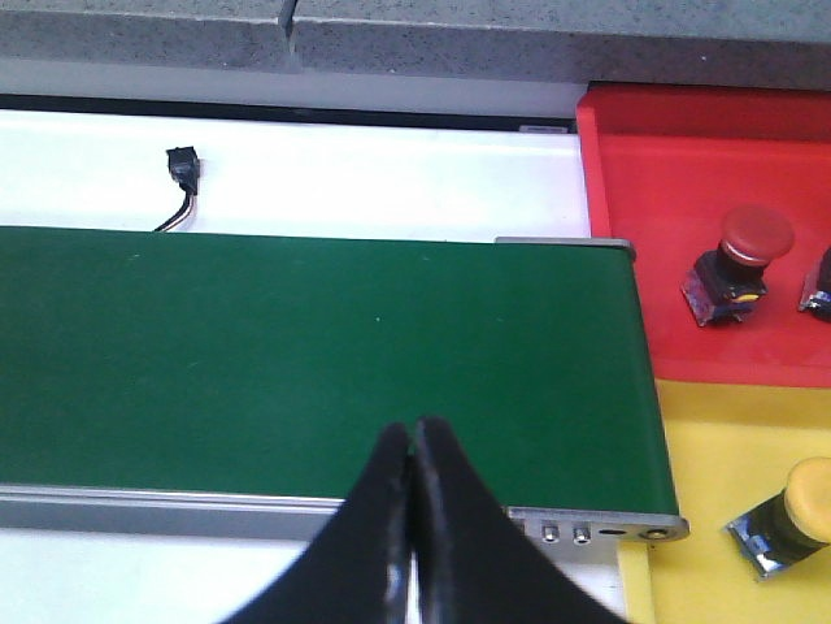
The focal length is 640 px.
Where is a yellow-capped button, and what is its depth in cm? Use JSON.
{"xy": [809, 480], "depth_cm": 27.6}
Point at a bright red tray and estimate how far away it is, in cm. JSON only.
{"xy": [677, 156], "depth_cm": 49.6}
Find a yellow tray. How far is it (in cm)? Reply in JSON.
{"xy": [736, 438], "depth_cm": 36.6}
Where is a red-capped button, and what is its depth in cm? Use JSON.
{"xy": [757, 234], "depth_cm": 35.6}
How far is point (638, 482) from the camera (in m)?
0.28
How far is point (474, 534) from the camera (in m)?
0.08
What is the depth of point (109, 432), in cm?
30.0
